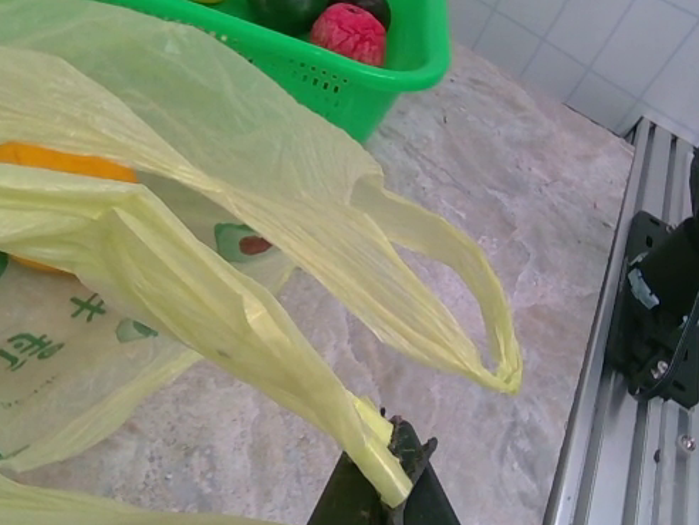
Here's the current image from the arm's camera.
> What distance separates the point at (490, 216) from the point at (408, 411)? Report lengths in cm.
19.8 cm
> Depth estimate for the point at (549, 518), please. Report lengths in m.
0.296 m
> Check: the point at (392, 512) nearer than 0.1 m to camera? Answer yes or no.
yes
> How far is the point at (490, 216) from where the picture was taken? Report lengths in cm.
44.6 cm
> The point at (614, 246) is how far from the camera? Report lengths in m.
0.472 m
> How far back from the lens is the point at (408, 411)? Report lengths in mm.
312 mm
